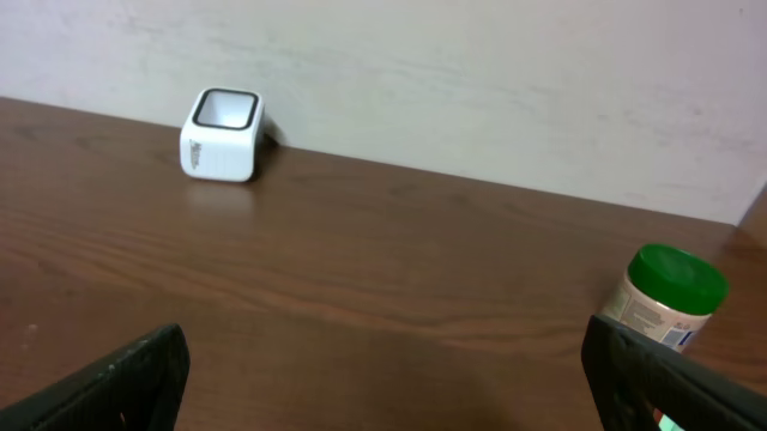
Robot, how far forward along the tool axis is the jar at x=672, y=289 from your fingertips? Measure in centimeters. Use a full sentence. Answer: The approach-axis offset between the TCP and the jar at x=672, y=289 is 17.9 centimeters.
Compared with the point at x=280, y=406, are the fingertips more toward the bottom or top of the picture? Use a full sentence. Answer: The fingertips are nearer the top of the picture than the point at x=280, y=406.
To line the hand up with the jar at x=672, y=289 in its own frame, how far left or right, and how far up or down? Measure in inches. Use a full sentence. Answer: The sideways and vertical offset from the gripper's axis to the jar at x=672, y=289 is 9.0 inches right and 4.2 inches down.
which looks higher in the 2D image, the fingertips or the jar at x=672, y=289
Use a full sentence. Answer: In the 2D image, the jar at x=672, y=289 appears higher than the fingertips.
